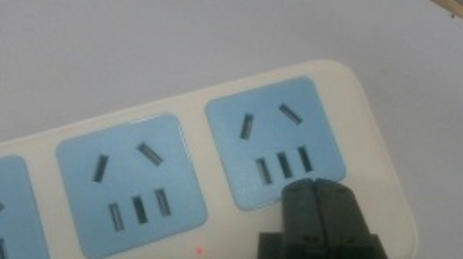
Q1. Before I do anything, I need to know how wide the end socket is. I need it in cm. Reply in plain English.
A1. I'd say 3.4cm.

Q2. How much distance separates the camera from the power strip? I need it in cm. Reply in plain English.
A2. Somewhere near 10.5cm.

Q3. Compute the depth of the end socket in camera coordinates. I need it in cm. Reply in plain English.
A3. About 11.3cm from the camera.

